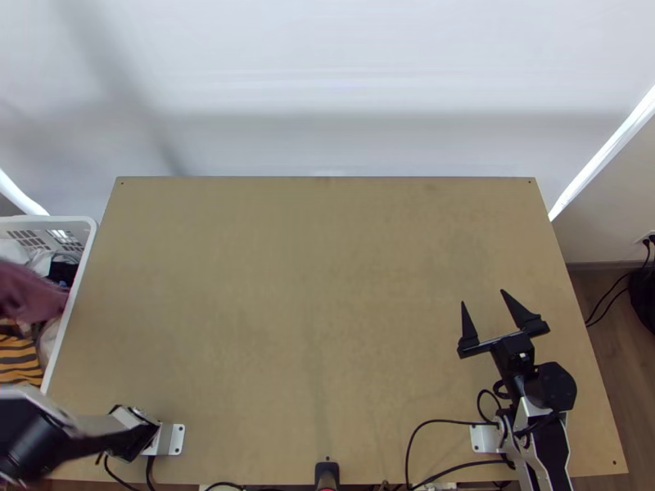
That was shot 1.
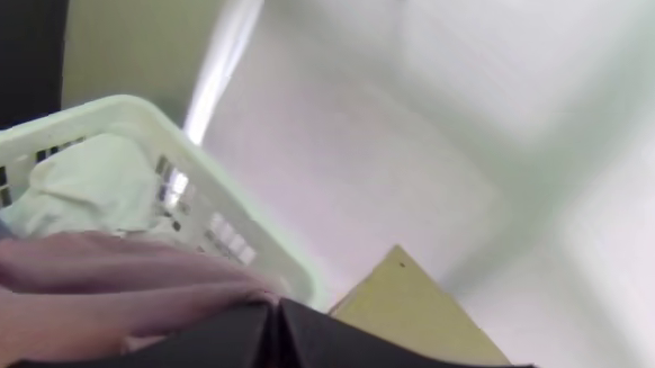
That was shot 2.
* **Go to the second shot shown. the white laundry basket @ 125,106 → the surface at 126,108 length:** 4 mm.
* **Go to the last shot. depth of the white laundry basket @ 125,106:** 497 mm.
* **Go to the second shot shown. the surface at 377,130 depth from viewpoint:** 564 mm.
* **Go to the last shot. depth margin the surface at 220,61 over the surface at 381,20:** 162 mm.
